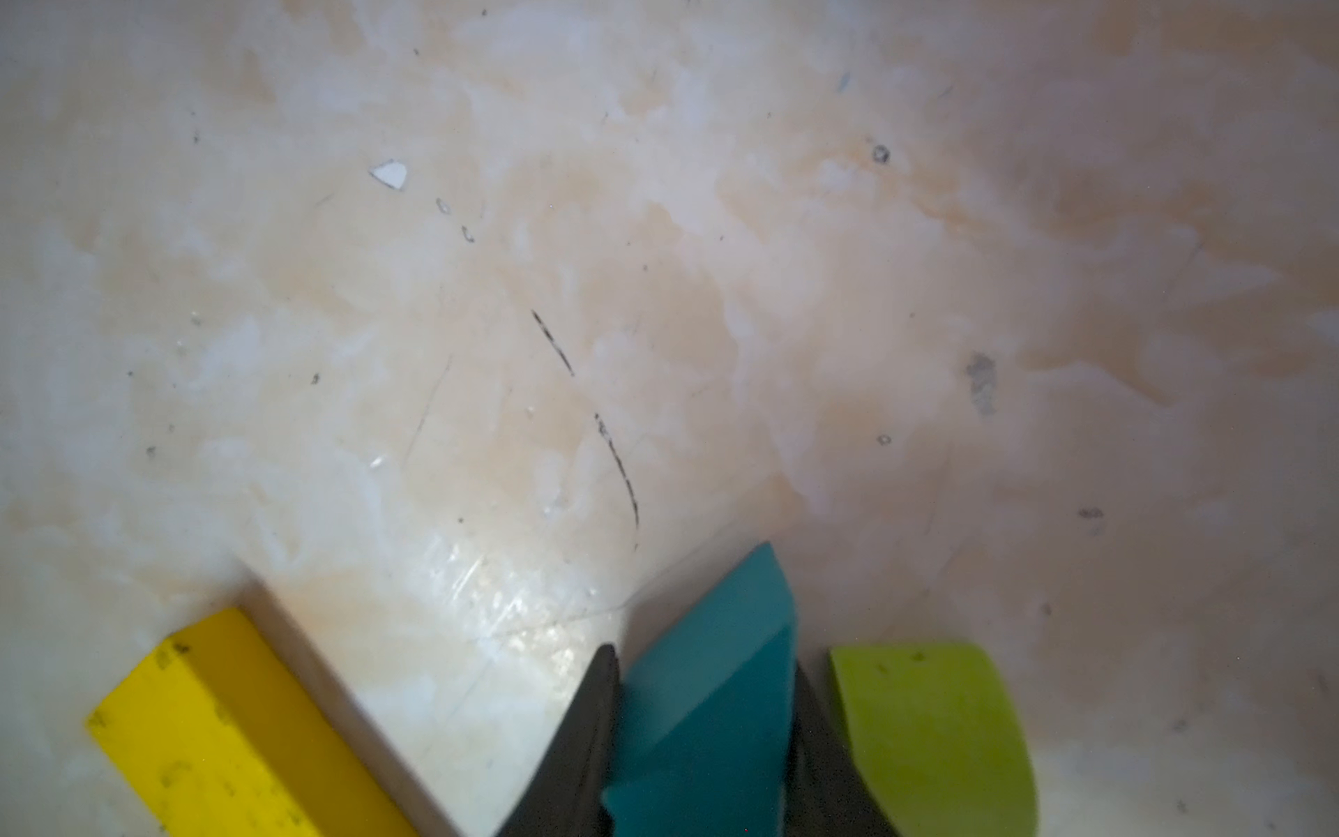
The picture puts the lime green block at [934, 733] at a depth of 8 centimetres.
